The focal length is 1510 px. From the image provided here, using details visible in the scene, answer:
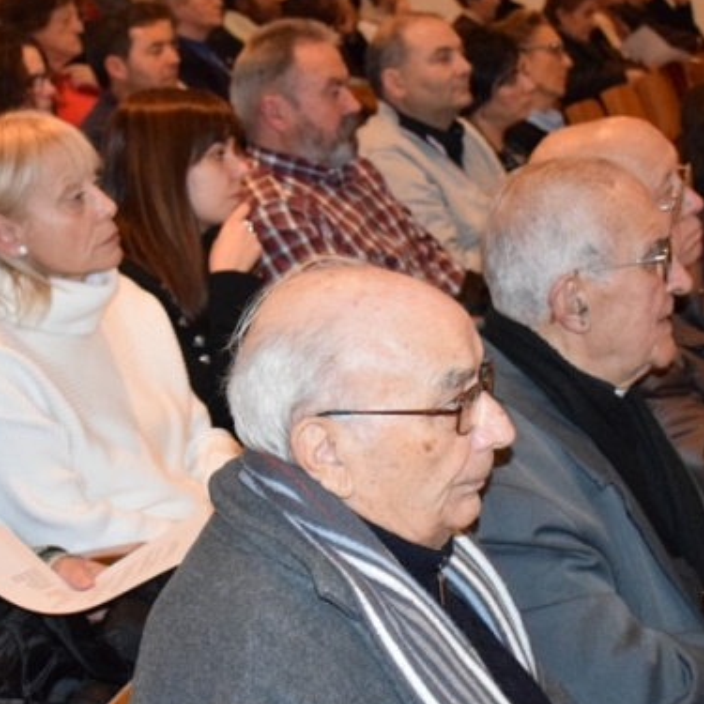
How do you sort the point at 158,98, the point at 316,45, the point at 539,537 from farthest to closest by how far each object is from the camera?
the point at 316,45, the point at 158,98, the point at 539,537

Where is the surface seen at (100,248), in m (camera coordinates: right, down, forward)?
(-0.44, -0.18, 2.63)

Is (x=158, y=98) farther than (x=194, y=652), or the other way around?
(x=158, y=98)

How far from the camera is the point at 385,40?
4646 mm

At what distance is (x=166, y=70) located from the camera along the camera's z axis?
509 cm

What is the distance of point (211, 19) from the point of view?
684cm

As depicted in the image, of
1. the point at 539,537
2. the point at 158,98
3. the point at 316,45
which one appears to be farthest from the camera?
the point at 316,45

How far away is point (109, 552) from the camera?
2428mm

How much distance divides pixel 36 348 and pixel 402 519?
1203 mm

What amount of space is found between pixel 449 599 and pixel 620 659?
0.31 m

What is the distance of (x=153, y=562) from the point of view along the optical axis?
211 centimetres

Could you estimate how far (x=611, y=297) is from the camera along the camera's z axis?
218cm

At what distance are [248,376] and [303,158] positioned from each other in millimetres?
2435

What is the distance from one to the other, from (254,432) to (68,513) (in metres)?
1.03

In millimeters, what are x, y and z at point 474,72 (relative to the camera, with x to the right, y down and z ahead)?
(428, -981, 5318)

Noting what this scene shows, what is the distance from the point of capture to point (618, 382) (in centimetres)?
224

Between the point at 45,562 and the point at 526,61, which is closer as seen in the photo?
the point at 45,562

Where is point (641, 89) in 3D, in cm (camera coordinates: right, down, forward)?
(129, -118, 682)

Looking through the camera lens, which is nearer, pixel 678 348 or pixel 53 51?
pixel 678 348

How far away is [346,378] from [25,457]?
44.4 inches

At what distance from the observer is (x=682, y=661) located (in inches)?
75.4

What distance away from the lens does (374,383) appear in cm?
148

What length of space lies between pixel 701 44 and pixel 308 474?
31.4 ft
